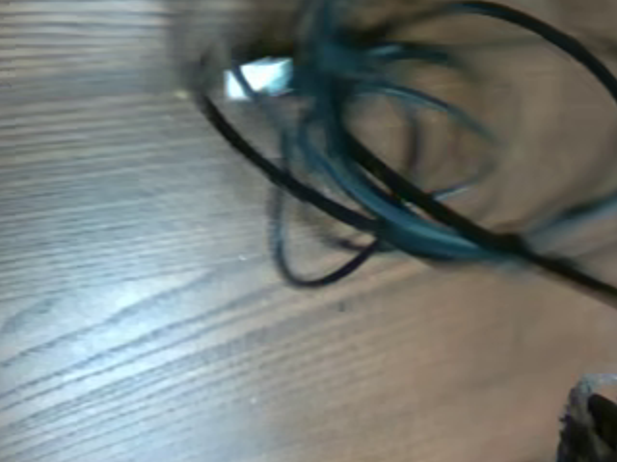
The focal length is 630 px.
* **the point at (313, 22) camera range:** 0.247 m
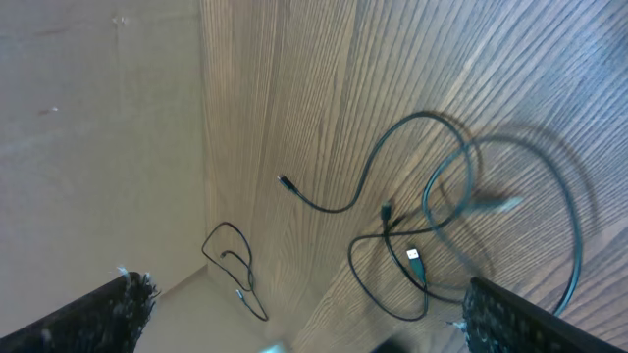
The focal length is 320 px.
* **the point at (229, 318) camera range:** 1.019 m
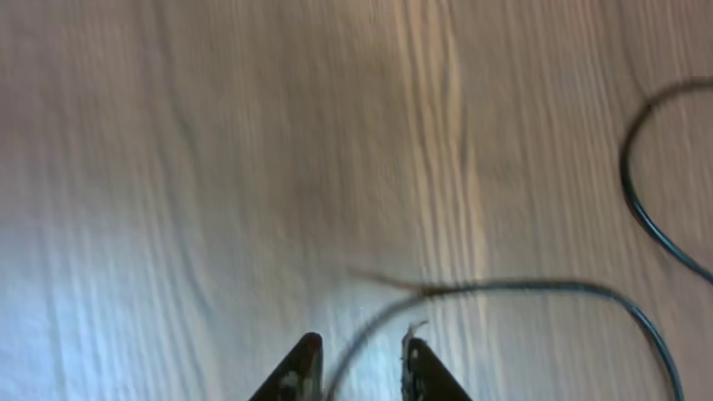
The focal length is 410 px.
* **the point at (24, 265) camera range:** 0.232 m
